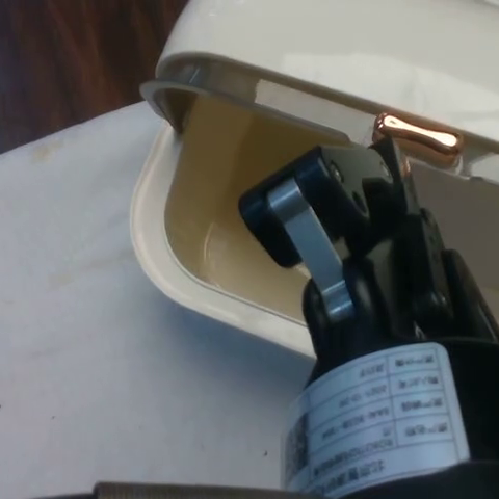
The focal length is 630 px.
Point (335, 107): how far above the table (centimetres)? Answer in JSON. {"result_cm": 24.6}
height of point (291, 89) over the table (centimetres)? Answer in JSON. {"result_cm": 24.7}
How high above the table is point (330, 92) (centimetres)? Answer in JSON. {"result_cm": 25.2}
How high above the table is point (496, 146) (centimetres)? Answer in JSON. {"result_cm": 24.8}
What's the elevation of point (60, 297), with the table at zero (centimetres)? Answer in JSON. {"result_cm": 0.0}
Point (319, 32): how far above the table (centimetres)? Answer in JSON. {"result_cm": 24.9}
